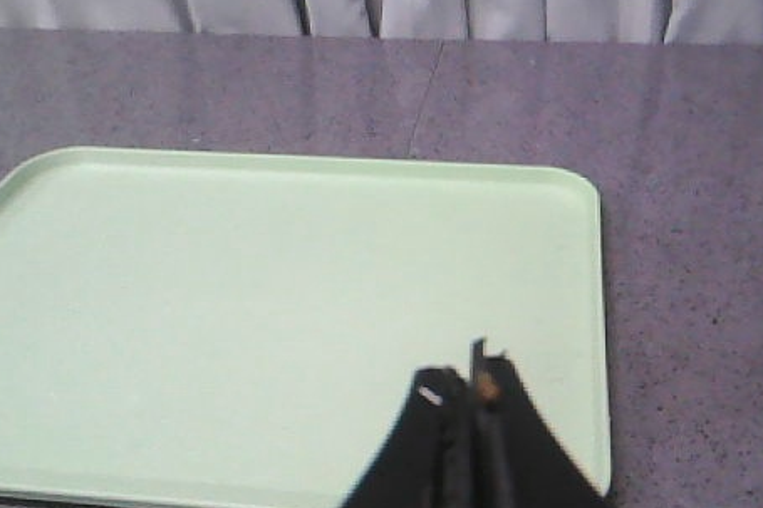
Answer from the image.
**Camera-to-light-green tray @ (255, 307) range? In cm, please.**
43.2 centimetres

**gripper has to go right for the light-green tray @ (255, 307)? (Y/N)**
N

